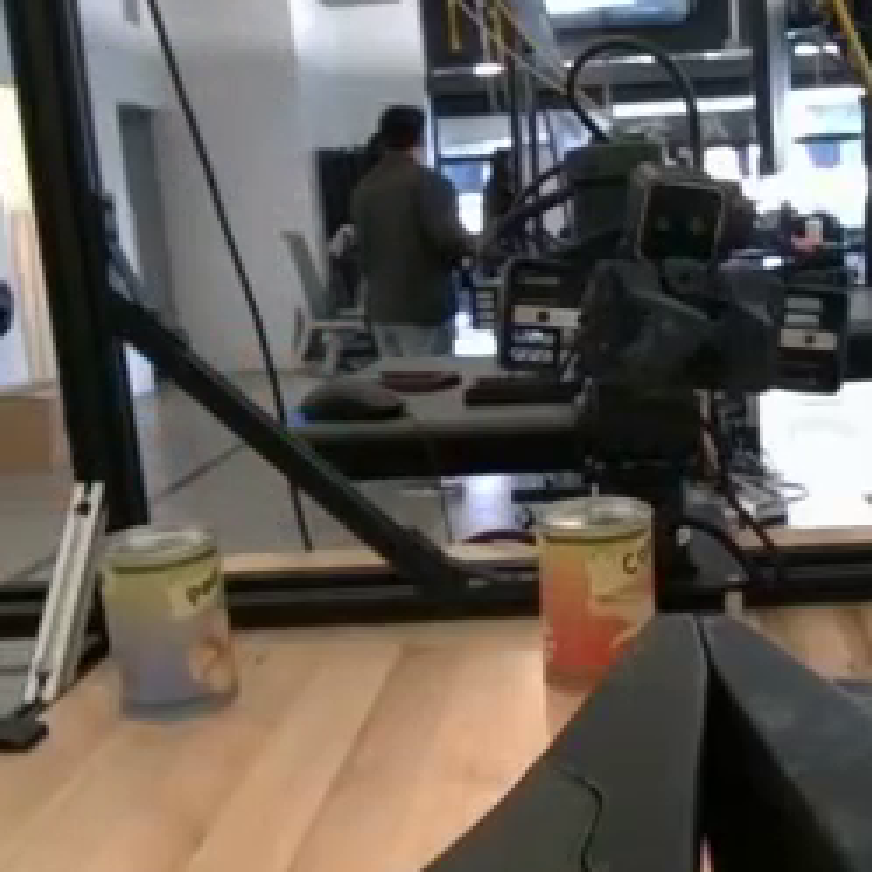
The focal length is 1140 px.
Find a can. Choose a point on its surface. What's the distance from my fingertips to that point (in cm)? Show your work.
Where the fingertips would meet: at (716, 658), depth ≈ 10.9 cm
Can: at (597, 541), depth ≈ 59.1 cm
Ahead = object depth − fingertip depth = 59.1 − 10.9 = 48.2 cm
Right of the fingertips ≈ -1.5 cm
Down from the fingertips ≈ 2.1 cm
Total distance = √(ahead² + right² + down²) = √(48.2² + (-1.5)² + 2.1²) = 48.3 cm
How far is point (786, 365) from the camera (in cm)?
59.7
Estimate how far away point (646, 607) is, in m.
0.625
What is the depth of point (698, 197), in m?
0.583
